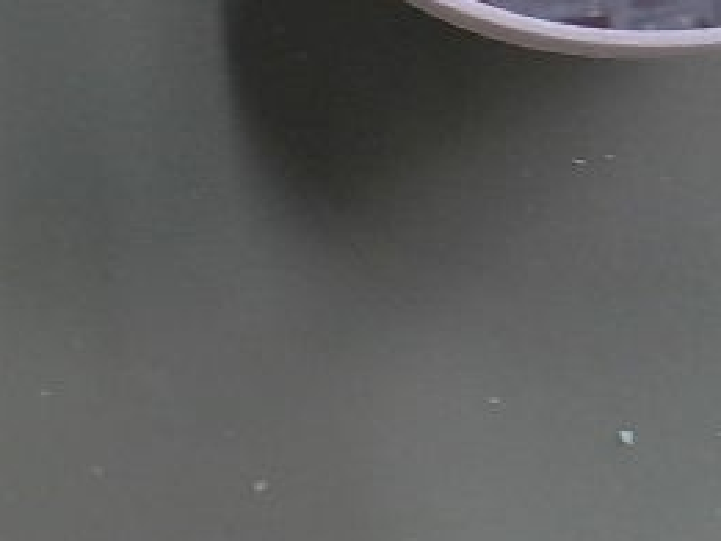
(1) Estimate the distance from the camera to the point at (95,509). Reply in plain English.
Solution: The estimated depth of the point at (95,509) from the camera is 351 mm.
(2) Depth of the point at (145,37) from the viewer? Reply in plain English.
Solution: Seen from the camera, the point at (145,37) lies at a depth of 361 mm.
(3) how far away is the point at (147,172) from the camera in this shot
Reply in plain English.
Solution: The depth of the point at (147,172) is 358 mm.
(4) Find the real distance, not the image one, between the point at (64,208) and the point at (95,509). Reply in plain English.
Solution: The distance from the point at (64,208) to the point at (95,509) is 86 mm.
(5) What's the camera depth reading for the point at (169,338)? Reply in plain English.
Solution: In this image, the depth of the point at (169,338) is roughly 354 mm.
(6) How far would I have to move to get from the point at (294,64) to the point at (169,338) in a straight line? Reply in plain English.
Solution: The actual distance between the point at (294,64) and the point at (169,338) is close to 84 mm.
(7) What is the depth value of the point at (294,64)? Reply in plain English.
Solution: In camera coordinates, the point at (294,64) has a depth of 360 mm.
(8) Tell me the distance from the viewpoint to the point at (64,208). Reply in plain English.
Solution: The z-distance from the camera to the point at (64,208) is 358 mm.
